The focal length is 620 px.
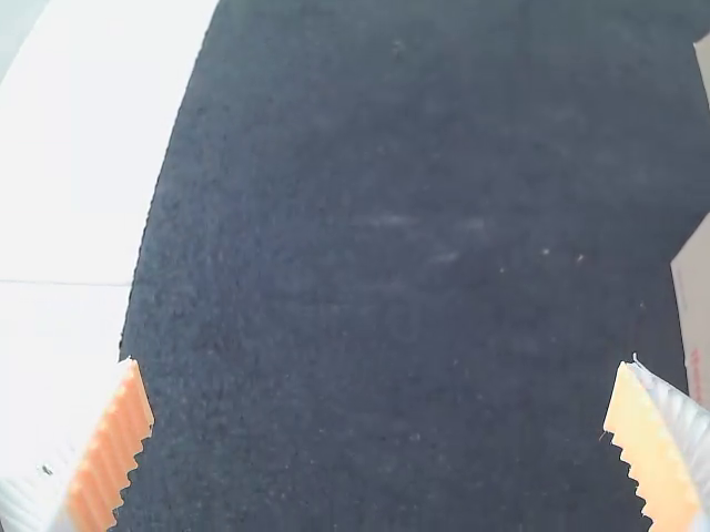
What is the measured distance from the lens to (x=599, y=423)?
36.1cm

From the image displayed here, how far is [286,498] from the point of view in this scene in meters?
0.341

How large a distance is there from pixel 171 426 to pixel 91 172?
0.242m

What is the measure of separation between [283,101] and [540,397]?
0.991ft

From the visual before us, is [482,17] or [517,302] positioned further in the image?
[482,17]

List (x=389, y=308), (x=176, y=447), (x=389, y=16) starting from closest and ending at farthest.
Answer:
(x=176, y=447), (x=389, y=308), (x=389, y=16)

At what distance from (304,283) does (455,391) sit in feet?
0.398

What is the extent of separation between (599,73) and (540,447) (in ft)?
1.110

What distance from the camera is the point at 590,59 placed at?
506 millimetres

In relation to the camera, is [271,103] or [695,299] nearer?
[695,299]

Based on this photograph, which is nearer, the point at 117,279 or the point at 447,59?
the point at 117,279

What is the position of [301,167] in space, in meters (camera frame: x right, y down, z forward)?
(-0.060, -0.080, 0.444)

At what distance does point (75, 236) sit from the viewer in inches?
17.21

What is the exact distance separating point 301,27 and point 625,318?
37.6 cm

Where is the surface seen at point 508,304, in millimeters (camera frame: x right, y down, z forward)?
(83, 18, 397)

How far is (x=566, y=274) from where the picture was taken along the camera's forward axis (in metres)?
0.407

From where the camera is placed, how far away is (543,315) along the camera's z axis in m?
0.394

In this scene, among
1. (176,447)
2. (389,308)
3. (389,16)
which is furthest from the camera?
(389,16)

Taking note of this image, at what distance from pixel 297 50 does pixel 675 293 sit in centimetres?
37.2

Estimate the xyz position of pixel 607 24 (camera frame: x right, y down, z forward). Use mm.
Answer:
(227, -255, 532)

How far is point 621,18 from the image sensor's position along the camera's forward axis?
540 millimetres

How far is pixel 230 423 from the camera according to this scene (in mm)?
360

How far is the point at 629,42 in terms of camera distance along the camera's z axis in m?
0.522
